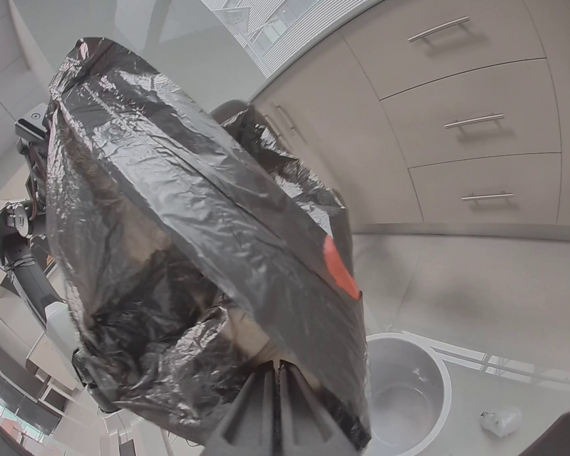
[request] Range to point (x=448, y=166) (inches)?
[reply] 20.4in
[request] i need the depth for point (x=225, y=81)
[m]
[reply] 1.080m
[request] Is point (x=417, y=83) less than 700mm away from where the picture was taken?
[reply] yes
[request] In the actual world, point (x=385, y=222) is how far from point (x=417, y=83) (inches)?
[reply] 20.7in
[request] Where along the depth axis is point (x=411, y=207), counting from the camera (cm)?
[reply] 69.8cm
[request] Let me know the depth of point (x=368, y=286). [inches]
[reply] 30.4in
